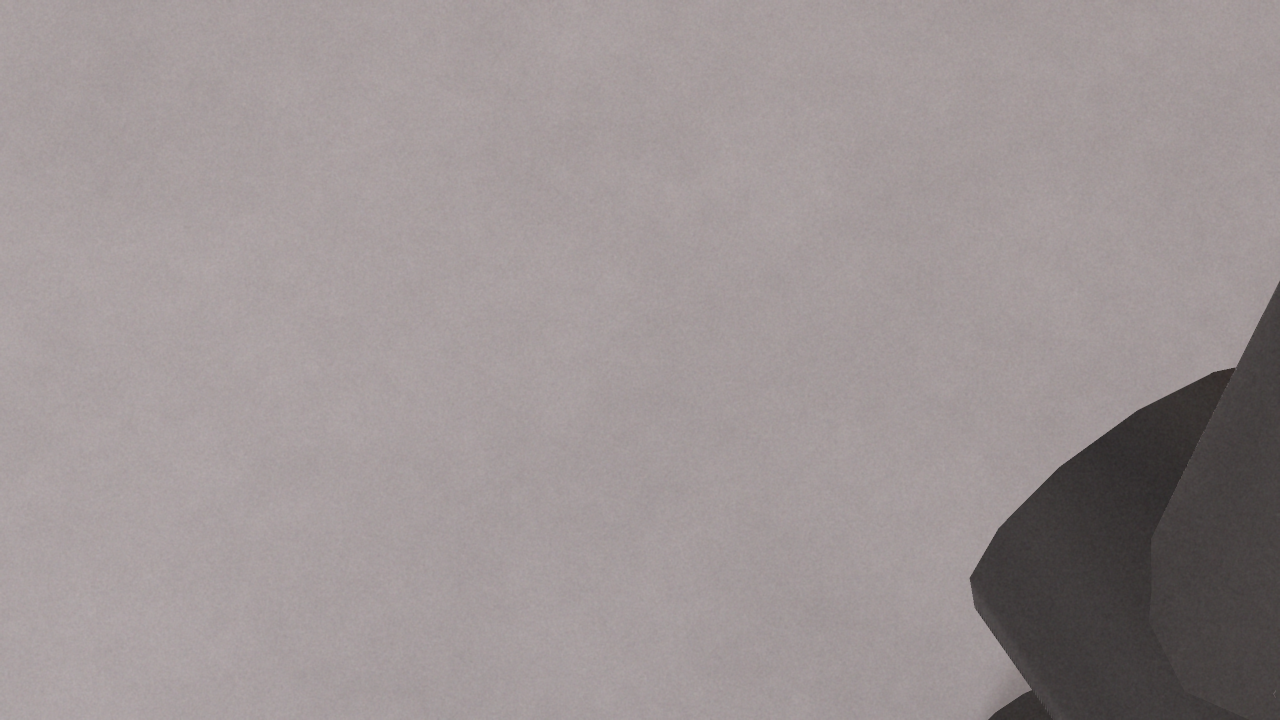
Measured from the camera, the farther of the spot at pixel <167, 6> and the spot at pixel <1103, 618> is the spot at pixel <167, 6>.
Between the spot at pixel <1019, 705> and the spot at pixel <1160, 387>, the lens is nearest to the spot at pixel <1019, 705>.
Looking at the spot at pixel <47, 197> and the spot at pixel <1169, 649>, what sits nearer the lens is the spot at pixel <1169, 649>.
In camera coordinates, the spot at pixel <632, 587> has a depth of 625 mm.
